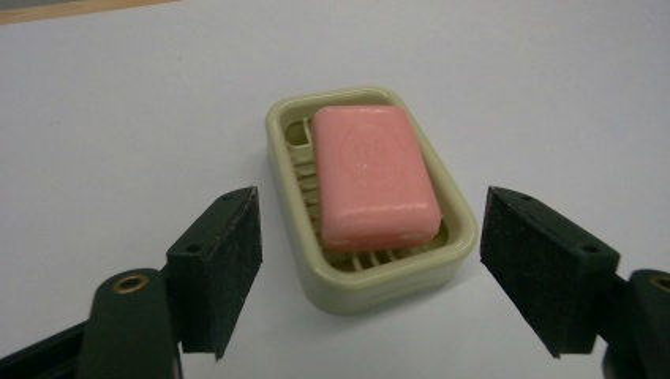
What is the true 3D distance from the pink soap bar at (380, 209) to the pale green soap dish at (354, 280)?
Just about 3.3 centimeters.

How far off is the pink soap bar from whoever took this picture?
The camera is 15.2 centimeters from the pink soap bar.

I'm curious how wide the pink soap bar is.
Around 5.1 centimeters across.

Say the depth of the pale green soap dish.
Depth: 14.3 centimeters.

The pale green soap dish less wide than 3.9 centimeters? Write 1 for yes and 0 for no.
0

